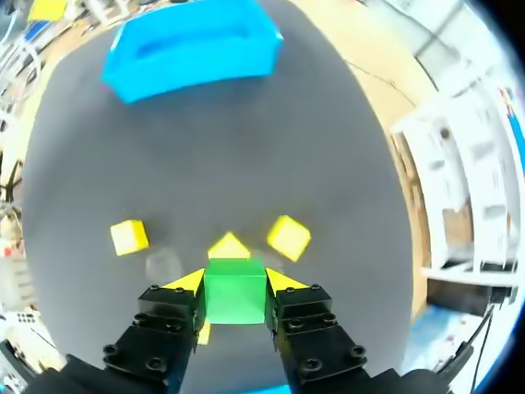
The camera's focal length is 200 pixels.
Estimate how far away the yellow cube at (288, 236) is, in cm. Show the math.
Physical size: about 3.3 cm
Endpoints: (279, 252), (298, 223)
Size in pixels = sqrt((298 - 279)^2 + (252 - 223)^2) = 35 px
Distance = focal length * physical size / size in pixels = 200 * 3.3 / 35 = 18.9 cm
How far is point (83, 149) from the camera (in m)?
0.218
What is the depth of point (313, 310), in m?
0.081
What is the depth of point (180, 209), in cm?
20.7
